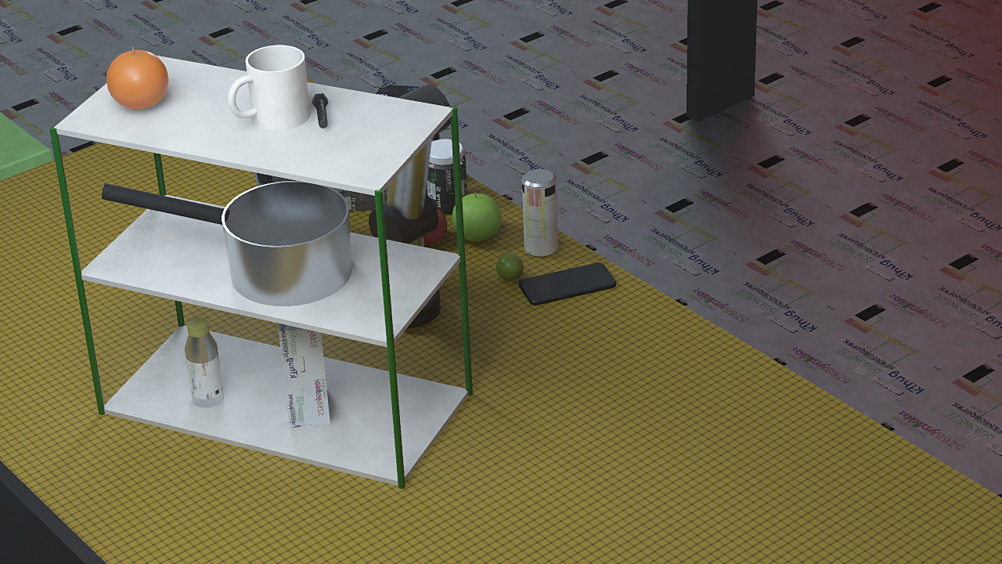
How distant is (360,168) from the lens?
2.726 meters

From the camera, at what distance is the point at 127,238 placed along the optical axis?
3043 millimetres

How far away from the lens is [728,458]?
295.9 centimetres

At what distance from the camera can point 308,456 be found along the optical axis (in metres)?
2.985

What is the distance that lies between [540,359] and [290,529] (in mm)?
502

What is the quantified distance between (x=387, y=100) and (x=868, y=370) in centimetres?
177.2

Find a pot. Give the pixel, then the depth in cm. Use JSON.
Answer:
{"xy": [272, 225], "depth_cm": 300.0}

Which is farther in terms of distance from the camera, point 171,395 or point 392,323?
point 171,395

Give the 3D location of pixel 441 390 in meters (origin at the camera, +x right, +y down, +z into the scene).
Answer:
(-0.085, 0.155, 3.102)

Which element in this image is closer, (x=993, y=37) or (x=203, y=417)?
(x=203, y=417)

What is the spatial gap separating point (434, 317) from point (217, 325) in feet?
1.083

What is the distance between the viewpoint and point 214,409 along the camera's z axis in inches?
121.42

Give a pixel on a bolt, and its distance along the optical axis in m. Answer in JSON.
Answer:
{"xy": [320, 107], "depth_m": 2.833}

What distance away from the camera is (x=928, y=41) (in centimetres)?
553.6

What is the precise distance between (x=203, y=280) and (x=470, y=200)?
602 millimetres

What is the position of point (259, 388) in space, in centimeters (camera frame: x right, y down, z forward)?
(-34.8, 15.4, 312.1)

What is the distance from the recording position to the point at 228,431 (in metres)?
3.039

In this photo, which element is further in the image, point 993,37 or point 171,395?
point 993,37

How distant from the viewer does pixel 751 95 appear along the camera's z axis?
5.311 metres
